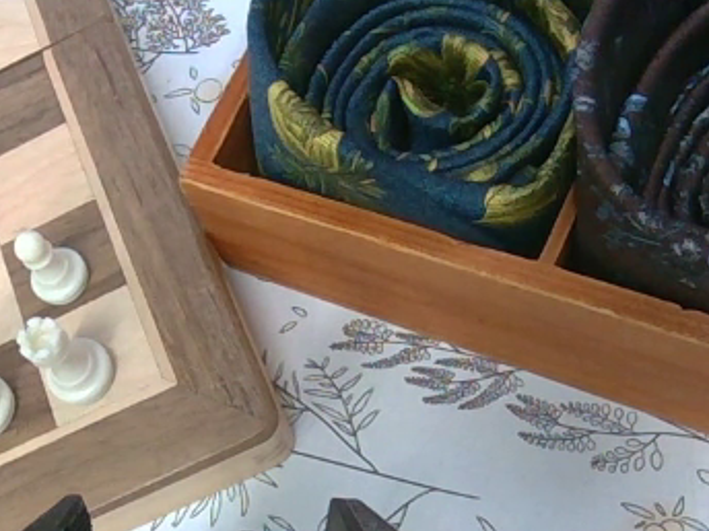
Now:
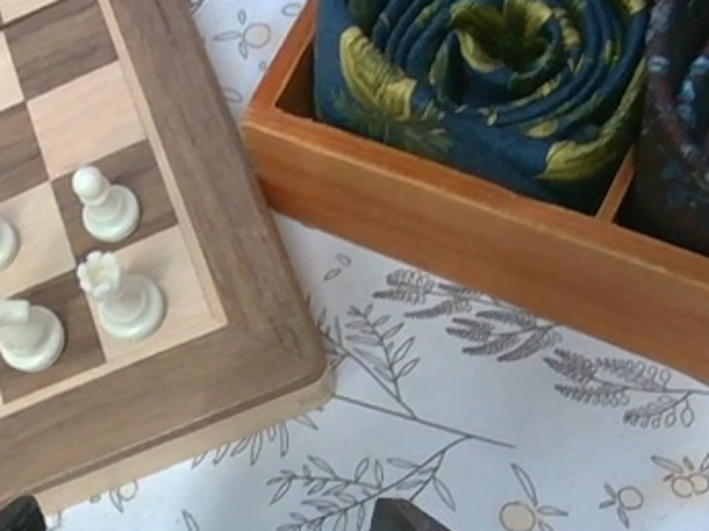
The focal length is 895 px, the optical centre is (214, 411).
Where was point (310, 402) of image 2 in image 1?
[268, 459]
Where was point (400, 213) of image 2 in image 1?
[346, 263]
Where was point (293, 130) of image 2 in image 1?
[231, 185]
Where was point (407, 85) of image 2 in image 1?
[332, 137]
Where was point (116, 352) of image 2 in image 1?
[66, 417]
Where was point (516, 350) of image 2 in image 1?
[477, 398]
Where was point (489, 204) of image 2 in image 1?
[429, 252]
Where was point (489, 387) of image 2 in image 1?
[451, 437]
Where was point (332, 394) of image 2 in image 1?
[291, 450]
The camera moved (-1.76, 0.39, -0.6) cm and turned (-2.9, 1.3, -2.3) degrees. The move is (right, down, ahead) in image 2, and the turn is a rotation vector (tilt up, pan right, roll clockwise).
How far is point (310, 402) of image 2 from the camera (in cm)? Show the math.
In image 1: (268, 459)
Lens distortion: small
Corrected for the turn = (268, 459) rotated by (2.9, -1.3, 2.3) degrees = (247, 415)
Disparity in x = 247 - 310 = -63 px
Pixels from centre = 247 - 214 = 33 px
Depth = (focal length * move right - pixels from centre * move ahead) / disparity = (895 * (-1.76) - 33 * (-0.6)) / (-63) = (-1575.2 - (-19.8)) / (-63) = -1555.4 / (-63) = 24.7 cm
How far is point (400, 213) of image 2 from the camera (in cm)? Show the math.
In image 1: (346, 263)
Lens distortion: small
Corrected for the turn = (346, 263) rotated by (2.9, -1.3, 2.3) degrees = (333, 222)
Disparity in x = 333 - 400 = -67 px
Pixels from centre = 333 - 214 = 119 px
Depth = (focal length * move right - pixels from centre * move ahead) / disparity = (895 * (-1.76) - 119 * (-0.6)) / (-67) = (-1575.2 - (-71.4)) / (-67) = -1503.8 / (-67) = 22.4 cm
